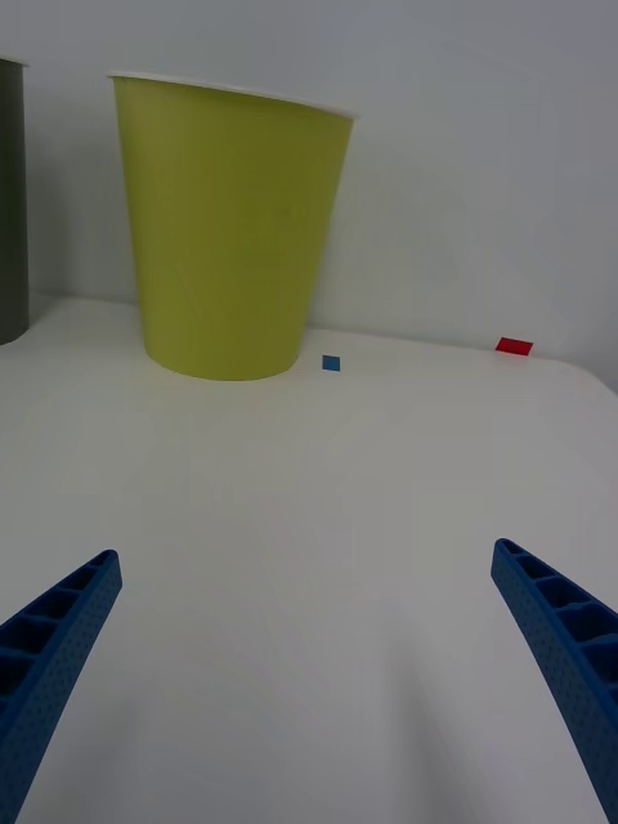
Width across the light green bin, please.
~167 mm

